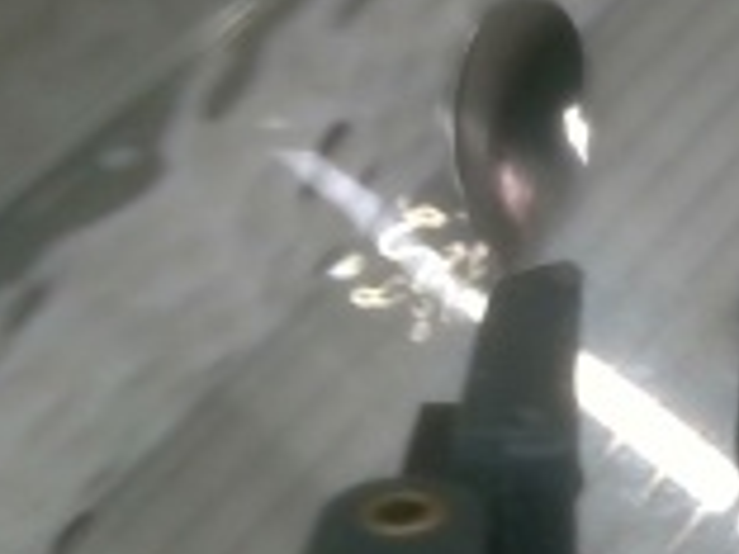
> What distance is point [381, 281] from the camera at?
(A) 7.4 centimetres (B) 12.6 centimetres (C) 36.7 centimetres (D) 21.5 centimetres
D
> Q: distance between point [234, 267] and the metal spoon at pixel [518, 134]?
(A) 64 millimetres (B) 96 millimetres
A
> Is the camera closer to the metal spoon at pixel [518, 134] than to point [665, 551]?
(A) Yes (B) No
B
